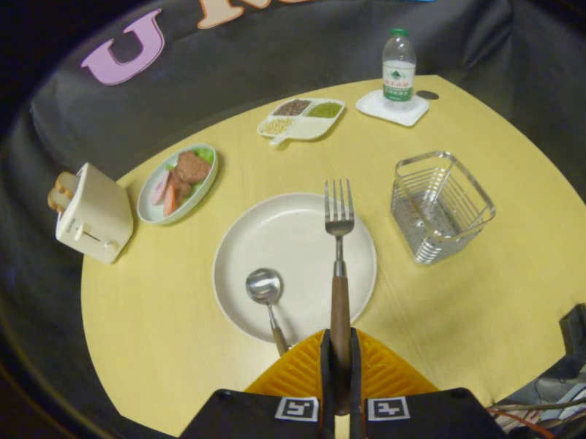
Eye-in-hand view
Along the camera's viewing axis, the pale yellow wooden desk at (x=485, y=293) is 8 inches out.
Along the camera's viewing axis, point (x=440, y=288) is 9 inches out.
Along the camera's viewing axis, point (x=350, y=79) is 26 inches out.
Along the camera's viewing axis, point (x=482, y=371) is 6 inches out.
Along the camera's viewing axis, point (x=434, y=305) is 9 inches out.
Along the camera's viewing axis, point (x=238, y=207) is 15 inches out.
